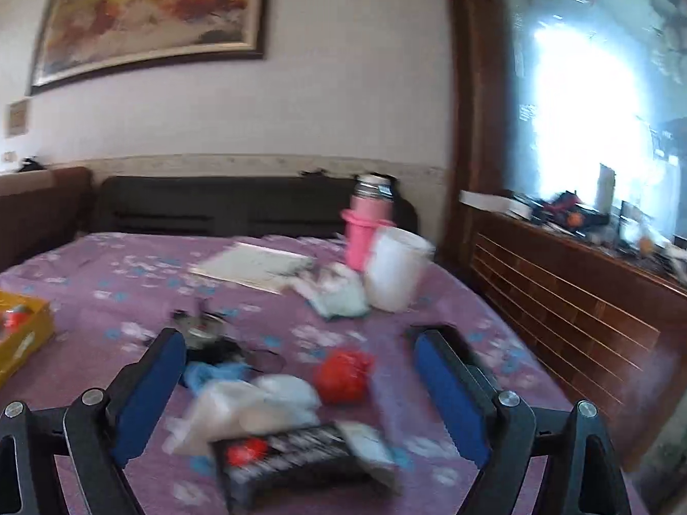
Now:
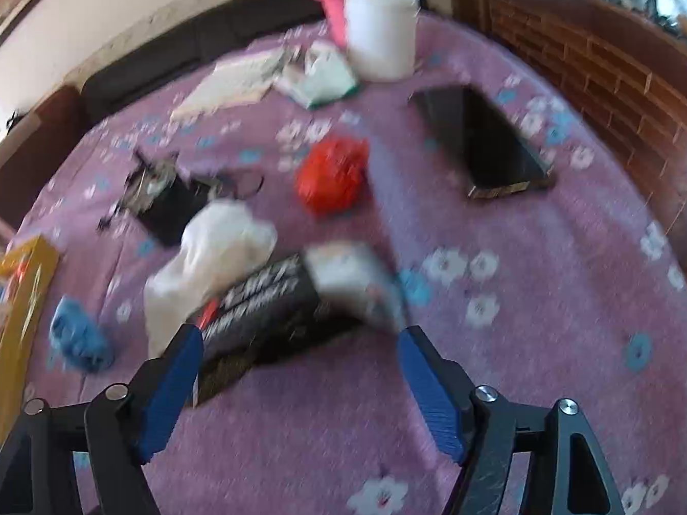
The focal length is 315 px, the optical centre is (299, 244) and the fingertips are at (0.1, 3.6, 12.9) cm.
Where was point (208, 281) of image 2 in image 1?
[246, 425]
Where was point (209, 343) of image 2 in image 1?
[268, 477]
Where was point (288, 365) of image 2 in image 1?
[303, 500]
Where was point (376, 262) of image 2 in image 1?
[382, 442]
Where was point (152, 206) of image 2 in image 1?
[199, 349]
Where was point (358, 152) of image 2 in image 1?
[369, 364]
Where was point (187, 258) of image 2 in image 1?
[227, 400]
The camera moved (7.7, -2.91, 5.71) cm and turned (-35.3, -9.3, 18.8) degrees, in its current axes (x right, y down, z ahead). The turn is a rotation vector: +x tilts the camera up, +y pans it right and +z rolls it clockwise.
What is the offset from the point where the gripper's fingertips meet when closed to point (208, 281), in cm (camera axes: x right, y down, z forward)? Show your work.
Same point in image 1: (246, 425)
Lens distortion: large, but it mostly cancels out here
Without the rotation = (246, 425) rotated by (35.3, 9.3, -18.8) degrees = (325, 215)
Shift in x = 325 - 208 = 117 px
Pixels from centre = 325 - 299 = 26 px
Depth = (focal length * move right - pixels from centre * move ahead) / shift = (315 * 7.7 - 26 * 5.71) / 117 = (2425.5 - 148.46) / 117 = 2277.04 / 117 = 19.5 cm
Right of the camera ~ -5.9 cm
Down from the camera ~ 2.4 cm
Offset = (right, down, depth) - fingertips = (-5.9, 2.4, 19.5) - (0.1, 3.6, 12.9) = (-6.0, -1.2, 6.6) cm
Would the fingertips close on that exact spot? no
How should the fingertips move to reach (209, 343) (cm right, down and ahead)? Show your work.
Same point in image 1: (268, 477)
Lens distortion: too large to triangulate
Depth ~ 14.4 cm
Right of the camera ~ -4.4 cm
Down from the camera ~ 4.9 cm
Offset = (right, down, depth) - fingertips = (-4.4, 4.9, 14.4) - (0.1, 3.6, 12.9) = (-4.5, 1.3, 1.5) cm
Would the fingertips close on that exact spot? maybe
